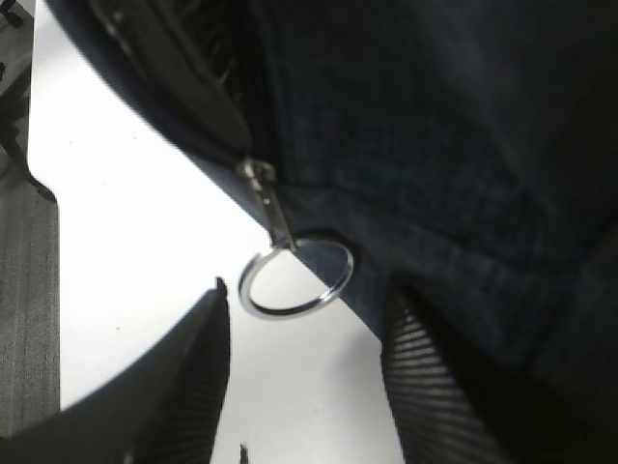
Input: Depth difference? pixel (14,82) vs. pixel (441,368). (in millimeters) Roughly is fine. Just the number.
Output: 1785
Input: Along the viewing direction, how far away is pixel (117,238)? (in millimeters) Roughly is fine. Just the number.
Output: 245
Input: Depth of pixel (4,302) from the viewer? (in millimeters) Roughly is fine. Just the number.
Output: 1390
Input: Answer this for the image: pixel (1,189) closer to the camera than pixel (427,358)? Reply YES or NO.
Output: NO
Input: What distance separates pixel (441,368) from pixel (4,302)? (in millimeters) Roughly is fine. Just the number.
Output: 1614
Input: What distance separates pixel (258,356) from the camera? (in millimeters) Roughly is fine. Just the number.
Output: 182
